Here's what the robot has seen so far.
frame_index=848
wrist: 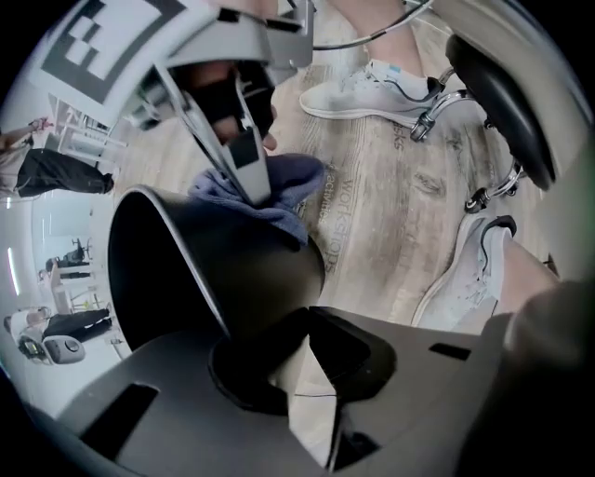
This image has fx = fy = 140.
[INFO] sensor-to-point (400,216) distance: 9.5 inches.
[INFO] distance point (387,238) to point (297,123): 13.1 inches.
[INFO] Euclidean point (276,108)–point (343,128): 7.7 inches.
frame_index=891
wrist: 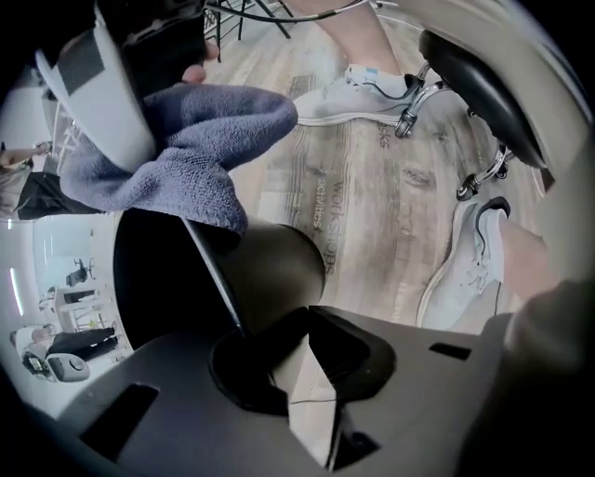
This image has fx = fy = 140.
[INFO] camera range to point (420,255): 9.2 inches.
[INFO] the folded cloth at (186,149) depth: 2.3 inches.
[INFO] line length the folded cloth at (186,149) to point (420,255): 14.5 inches.
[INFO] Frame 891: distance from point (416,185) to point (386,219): 4.2 inches.
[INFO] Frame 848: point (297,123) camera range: 11.3 inches.
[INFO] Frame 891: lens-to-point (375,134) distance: 10.2 inches.
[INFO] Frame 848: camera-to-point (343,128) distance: 10.3 inches.
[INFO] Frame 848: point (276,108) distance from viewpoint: 11.7 inches.
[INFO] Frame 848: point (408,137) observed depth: 8.9 inches.
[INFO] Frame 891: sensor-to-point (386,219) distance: 10.0 inches.
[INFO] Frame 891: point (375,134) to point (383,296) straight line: 14.3 inches.
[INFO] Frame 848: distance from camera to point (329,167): 10.7 inches.
